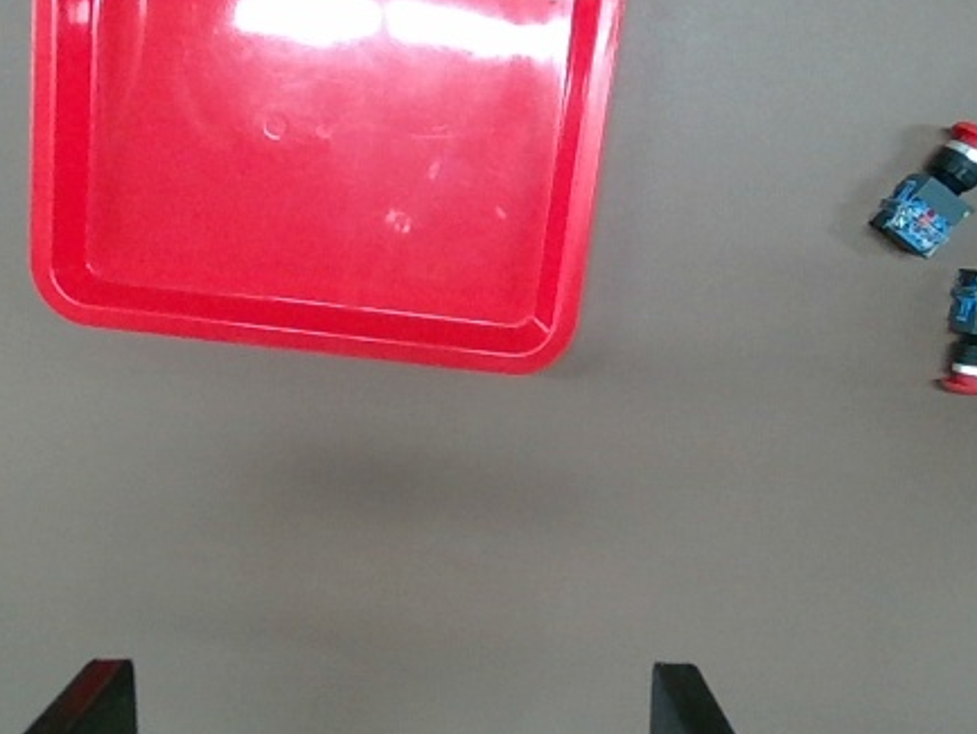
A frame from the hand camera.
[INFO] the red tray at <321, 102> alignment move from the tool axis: Left 7cm and up 18cm
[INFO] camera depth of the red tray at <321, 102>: 53cm
